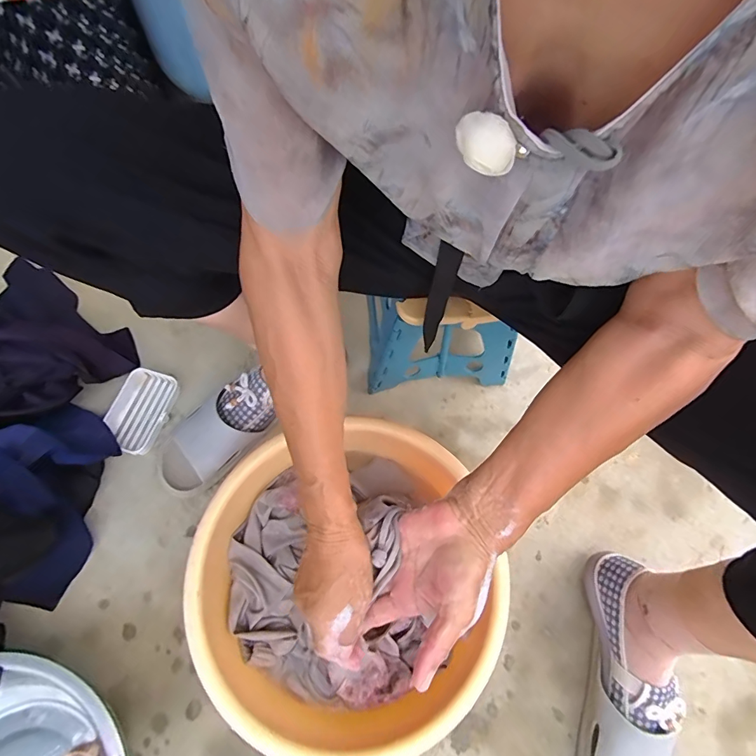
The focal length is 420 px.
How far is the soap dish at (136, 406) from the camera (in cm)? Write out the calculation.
Edges: (167, 374), (122, 452)
Real size ≈ 14.3 cm
Apparent size = sqrt((167 - 122)^2 + (452 - 374)^2) = 90 px
Depth = focal length * real size / apparent size = 420 * 14.3 / 90 = 66.7 cm
